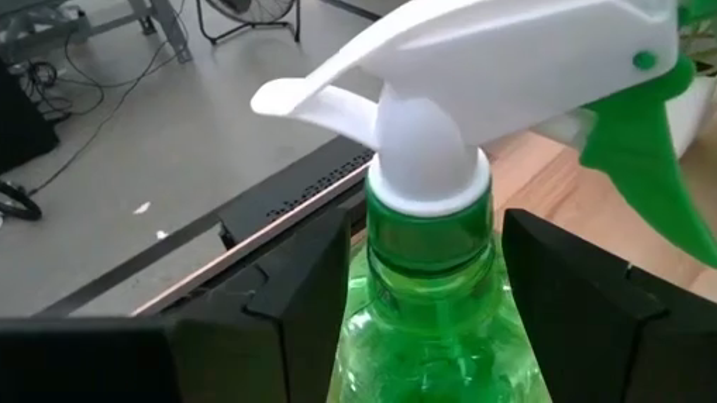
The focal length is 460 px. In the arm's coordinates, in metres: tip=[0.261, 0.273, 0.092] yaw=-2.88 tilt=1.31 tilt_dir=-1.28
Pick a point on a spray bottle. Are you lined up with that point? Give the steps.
Spray bottle: pixel (533, 45)
Spot straight below the gripper: (430, 233)
Gap right in the picture ~ 0.020 m
Gap up in the picture ~ -0.002 m
Picture right, in the arm's axes = (cos(yaw), sin(yaw)) = (cos(-2.88), sin(-2.88)) = (-0.966, -0.259)
Picture up, in the arm's axes = (-sin(yaw), cos(yaw)) = (0.259, -0.966)
Move = gap right * picture right + gap up * picture up = 0.020 * (-0.966, -0.259) + (-0.002) * (0.259, -0.966) = (-0.020, -0.003) m
Goal = tip + move = (0.261, 0.273) + (-0.020, -0.003) = (0.241, 0.270) m
Distance to move = sqrt((-0.020)**2 + (-0.003)**2) = 0.02022 m
Lined up (within 0.02 m)? 0.02022 >= 0.02, so no
